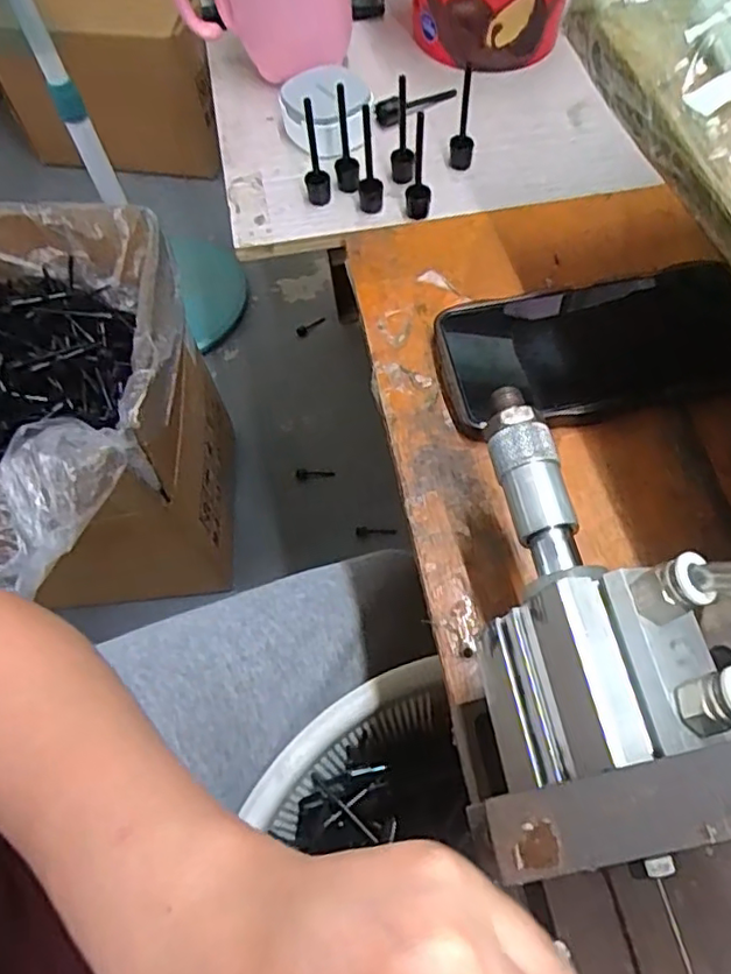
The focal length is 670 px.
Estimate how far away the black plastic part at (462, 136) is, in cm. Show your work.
Edges: (466, 67), (460, 171)
Real size ≈ 6.3 cm
Size in pixels = √((466 − 460)² + (171 − 67)²) = 104 px
Depth = focal length × real size ÷ size in pixels = 670 × 6.3 ÷ 104 = 40.6 cm
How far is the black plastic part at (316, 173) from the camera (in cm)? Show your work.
Edges: (308, 97), (320, 207)
Real size ≈ 6.5 cm
Size in pixels = √((320 − 308)² + (207 − 97)²) = 111 px
Depth = focal length × real size ÷ size in pixels = 670 × 6.5 ÷ 111 = 39.2 cm
